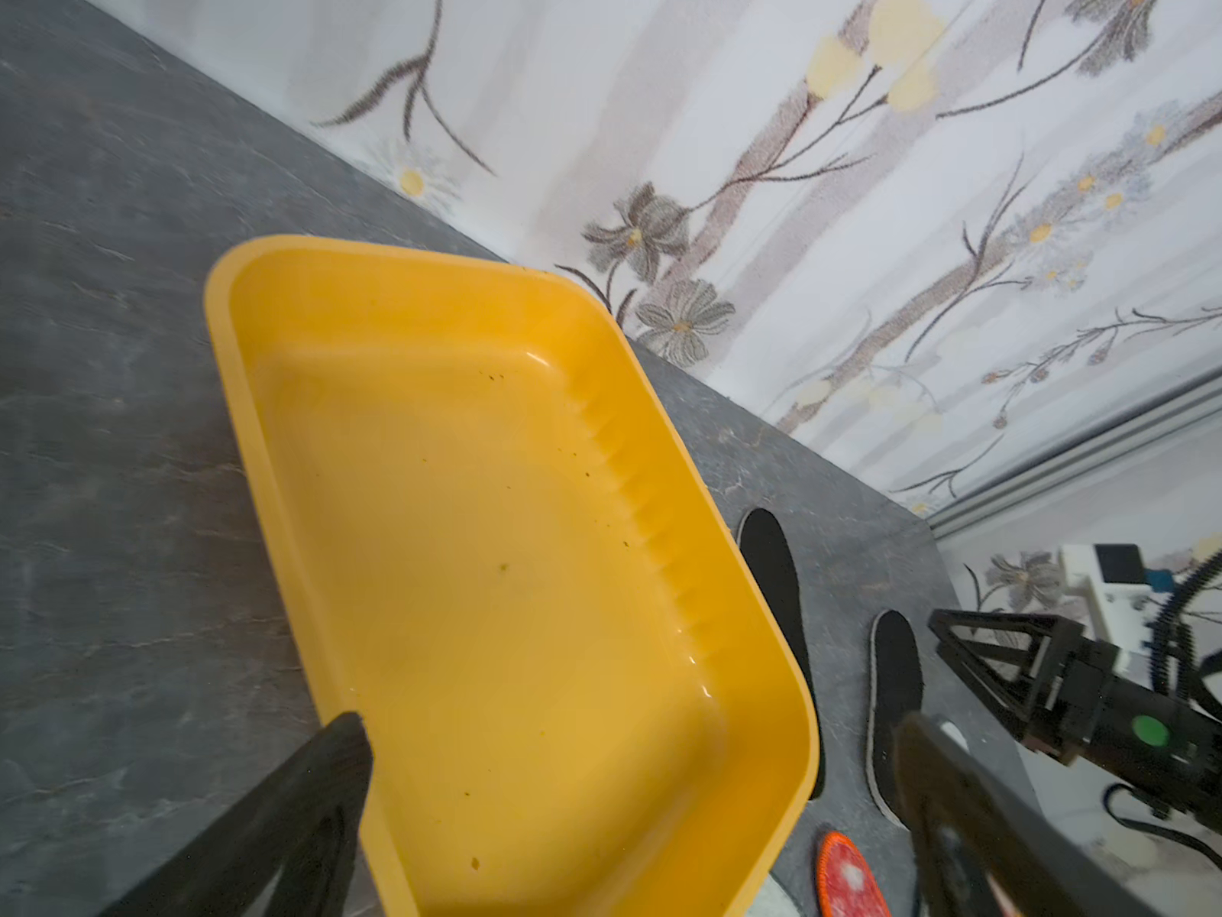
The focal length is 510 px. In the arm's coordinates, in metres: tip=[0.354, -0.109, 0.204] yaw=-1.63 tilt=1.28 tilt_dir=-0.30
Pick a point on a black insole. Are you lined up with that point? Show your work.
Black insole: at (759, 536)
Where the gripper would land, going straight down: (345, 850)
Offset right in the picture ≈ 0.291 m
Offset up in the picture ≈ 0.249 m
Picture right, in the arm's axes = (cos(yaw), sin(yaw)) = (cos(-1.63), sin(-1.63)) = (-0.059, -0.998)
Picture up, in the arm's axes = (-sin(yaw), cos(yaw)) = (0.998, -0.059)
Move = offset right × picture right + offset up × picture up = 0.291 × (-0.059, -0.998) + 0.249 × (0.998, -0.059) = (0.231, -0.305) m
New position = tip + move = (0.354, -0.109) + (0.231, -0.305) = (0.585, -0.414) m
Length of the move = √(0.231² + (-0.305)²) = 0.383 m
Lined up (within 0.02 m)? 0.383 ≥ 0.02, so no
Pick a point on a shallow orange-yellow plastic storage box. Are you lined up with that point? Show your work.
Shallow orange-yellow plastic storage box: at (525, 606)
Where the gripper would land, going straight down: (345, 850)
Offset right in the picture ≈ 0.058 m
Offset up in the picture ≈ 0.114 m
Picture right, in the arm's axes = (cos(yaw), sin(yaw)) = (cos(-1.63), sin(-1.63)) = (-0.059, -0.998)
Picture up, in the arm's axes = (-sin(yaw), cos(yaw)) = (0.998, -0.059)
Move = offset right × picture right + offset up × picture up = 0.058 × (-0.059, -0.998) + 0.114 × (0.998, -0.059) = (0.110, -0.065) m
New position = tip + move = (0.354, -0.109) + (0.110, -0.065) = (0.464, -0.174) m
Length of the move = √(0.110² + (-0.065)²) = 0.128 m
Lined up (within 0.02 m)? 0.128 ≥ 0.02, so no
